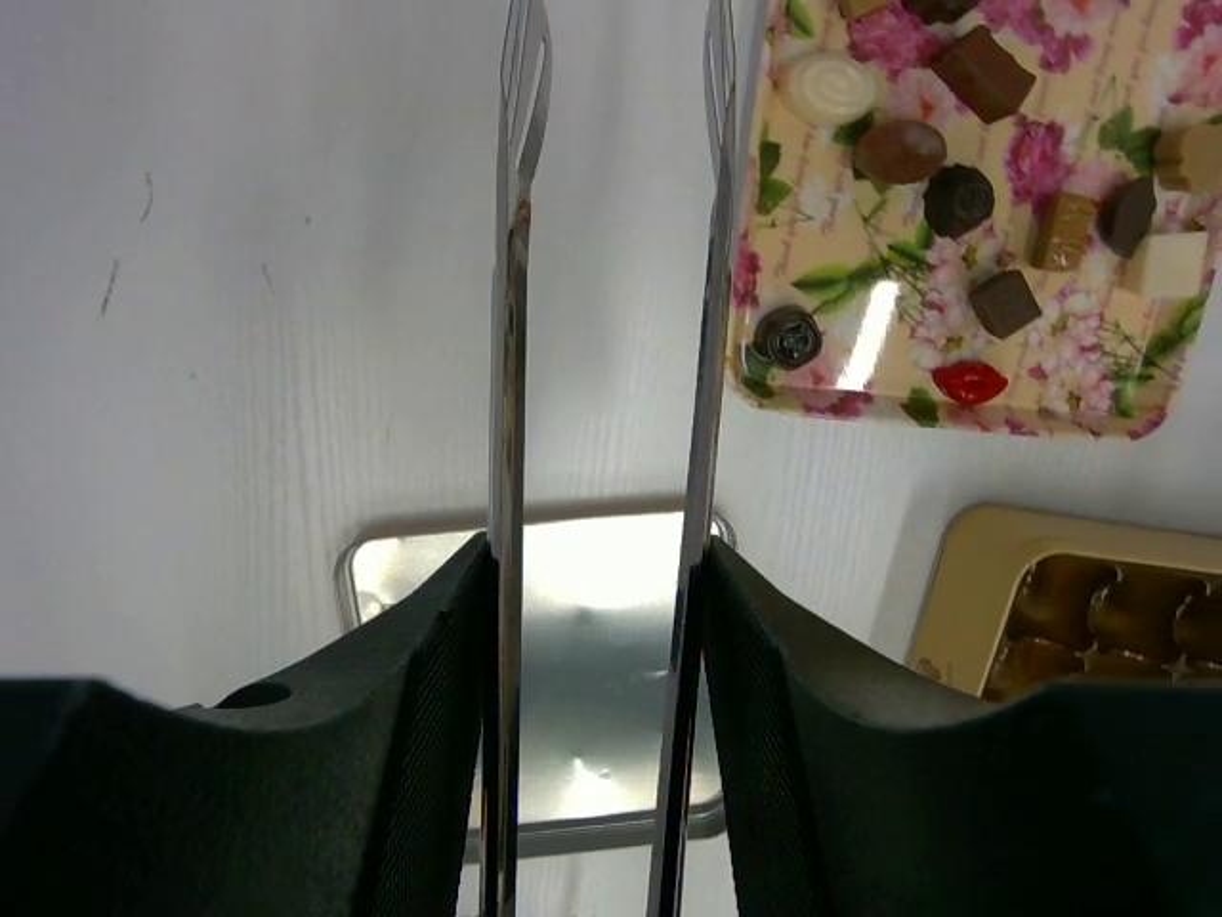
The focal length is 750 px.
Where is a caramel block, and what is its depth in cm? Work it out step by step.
Position in the image: (978, 67)
Endpoints: (953, 43), (1019, 109)
Size in the image = √((1019 - 953)² + (109 - 43)²) = 93 px
Real size ≈ 3.7 cm
Distance from the camera = focal length × real size / size in the image = 750 × 3.7 / 93 = 29.8 cm
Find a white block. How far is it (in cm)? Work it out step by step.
Position in the image: (1165, 268)
Endpoints: (1164, 236), (1167, 297)
Size in the image = √((1167 - 1164)² + (297 - 236)²) = 61 px
Real size ≈ 2.6 cm
Distance from the camera = focal length × real size / size in the image = 750 × 2.6 / 61 = 32.0 cm
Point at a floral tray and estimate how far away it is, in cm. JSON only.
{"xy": [842, 247], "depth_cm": 32.2}
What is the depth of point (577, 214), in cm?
31.3
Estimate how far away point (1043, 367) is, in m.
0.344
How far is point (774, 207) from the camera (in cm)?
31.6
